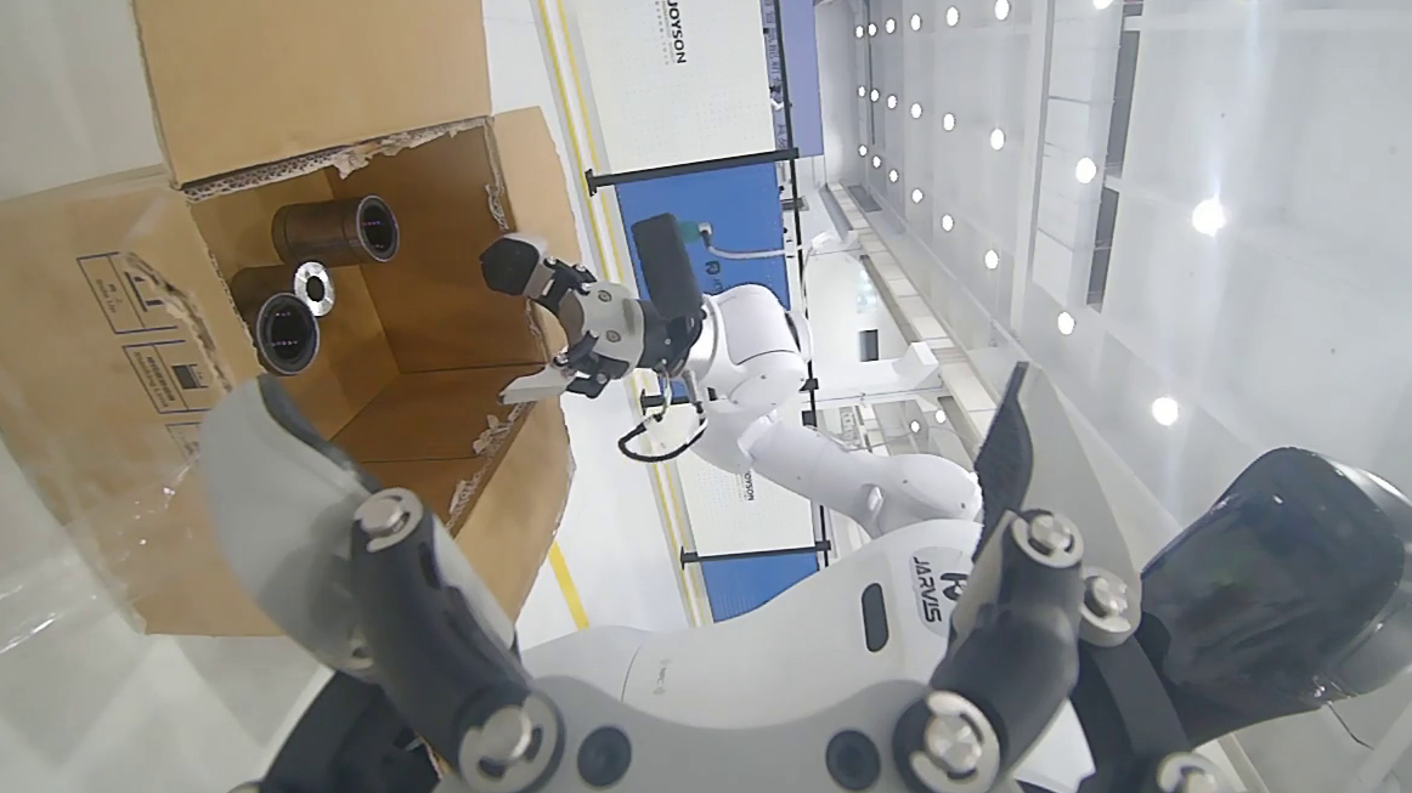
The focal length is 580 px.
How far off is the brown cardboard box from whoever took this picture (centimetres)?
Roughly 24.5cm
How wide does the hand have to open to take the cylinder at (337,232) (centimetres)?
Roughly 4.8cm
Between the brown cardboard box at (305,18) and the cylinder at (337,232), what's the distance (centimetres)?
Roughly 20.5cm
